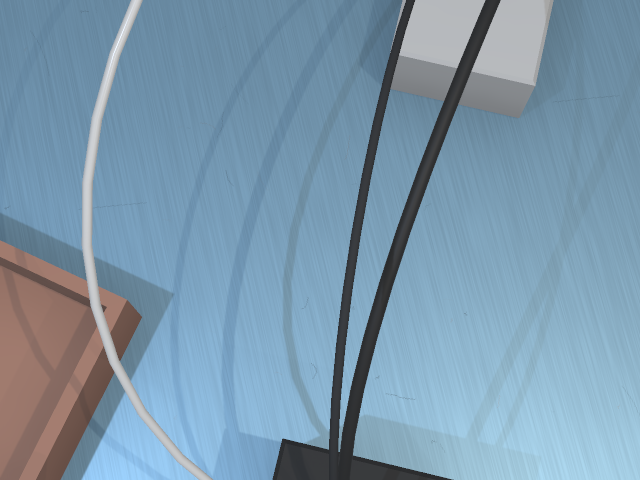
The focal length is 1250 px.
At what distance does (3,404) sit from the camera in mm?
671

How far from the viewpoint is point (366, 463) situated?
22.04 inches

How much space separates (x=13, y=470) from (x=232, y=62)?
0.839 feet

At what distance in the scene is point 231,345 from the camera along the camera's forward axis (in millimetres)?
681

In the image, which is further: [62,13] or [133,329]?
[62,13]

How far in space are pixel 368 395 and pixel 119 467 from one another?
0.454 ft

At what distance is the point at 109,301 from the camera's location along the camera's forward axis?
0.630 m

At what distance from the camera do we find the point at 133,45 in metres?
0.718

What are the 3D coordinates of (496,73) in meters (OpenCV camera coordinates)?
(0.092, -0.087, 0.654)

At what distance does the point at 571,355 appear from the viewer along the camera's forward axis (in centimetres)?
68.0

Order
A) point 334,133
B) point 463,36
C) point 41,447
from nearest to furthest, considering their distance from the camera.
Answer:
point 41,447
point 463,36
point 334,133

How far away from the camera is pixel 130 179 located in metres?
0.701

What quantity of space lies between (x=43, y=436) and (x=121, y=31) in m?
0.243

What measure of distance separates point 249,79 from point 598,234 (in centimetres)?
21.5

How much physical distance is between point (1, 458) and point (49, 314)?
80mm

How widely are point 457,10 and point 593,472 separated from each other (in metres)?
0.256

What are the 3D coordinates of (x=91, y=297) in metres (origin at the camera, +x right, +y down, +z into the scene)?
(-0.088, 0.022, 0.484)

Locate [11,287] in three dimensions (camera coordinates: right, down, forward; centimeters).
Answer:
(-16.9, 2.6, 68.5)

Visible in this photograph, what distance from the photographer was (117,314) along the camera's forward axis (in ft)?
2.061

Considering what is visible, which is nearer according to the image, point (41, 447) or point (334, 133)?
point (41, 447)

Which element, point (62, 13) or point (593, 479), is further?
point (62, 13)

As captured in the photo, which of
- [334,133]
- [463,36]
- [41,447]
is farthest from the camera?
[334,133]

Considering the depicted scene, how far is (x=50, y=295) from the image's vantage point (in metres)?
0.684
